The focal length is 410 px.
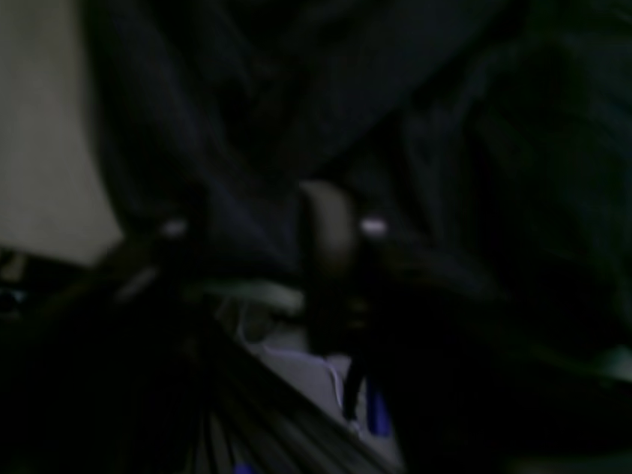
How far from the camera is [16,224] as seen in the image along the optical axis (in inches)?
5.48

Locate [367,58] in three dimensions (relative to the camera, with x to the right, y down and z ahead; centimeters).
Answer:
(2.3, -8.2, 19.2)

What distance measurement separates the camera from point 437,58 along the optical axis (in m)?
0.21

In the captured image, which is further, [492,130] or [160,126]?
[492,130]

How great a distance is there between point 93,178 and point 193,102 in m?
0.05

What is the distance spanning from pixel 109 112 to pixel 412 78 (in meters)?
0.14

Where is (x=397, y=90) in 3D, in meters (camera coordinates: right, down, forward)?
(0.037, -0.068, 0.197)

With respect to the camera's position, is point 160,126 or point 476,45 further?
point 476,45

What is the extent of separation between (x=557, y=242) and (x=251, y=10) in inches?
7.39

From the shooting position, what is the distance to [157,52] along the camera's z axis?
0.488ft

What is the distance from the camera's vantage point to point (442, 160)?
0.681 feet

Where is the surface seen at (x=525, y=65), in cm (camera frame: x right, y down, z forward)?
(11.0, -9.1, 23.3)

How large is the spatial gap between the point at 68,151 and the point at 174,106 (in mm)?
46

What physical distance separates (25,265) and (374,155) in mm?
155

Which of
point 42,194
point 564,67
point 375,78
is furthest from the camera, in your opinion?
point 564,67

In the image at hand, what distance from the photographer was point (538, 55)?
23.6 centimetres

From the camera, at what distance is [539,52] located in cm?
23.6

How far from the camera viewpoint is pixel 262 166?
0.17 m

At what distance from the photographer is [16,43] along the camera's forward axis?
139 millimetres

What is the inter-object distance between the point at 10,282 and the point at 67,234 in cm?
2.7

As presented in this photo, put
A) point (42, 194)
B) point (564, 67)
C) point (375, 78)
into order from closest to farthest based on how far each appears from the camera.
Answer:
1. point (42, 194)
2. point (375, 78)
3. point (564, 67)

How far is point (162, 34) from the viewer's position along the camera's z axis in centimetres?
15.1

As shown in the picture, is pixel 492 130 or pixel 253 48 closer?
pixel 253 48
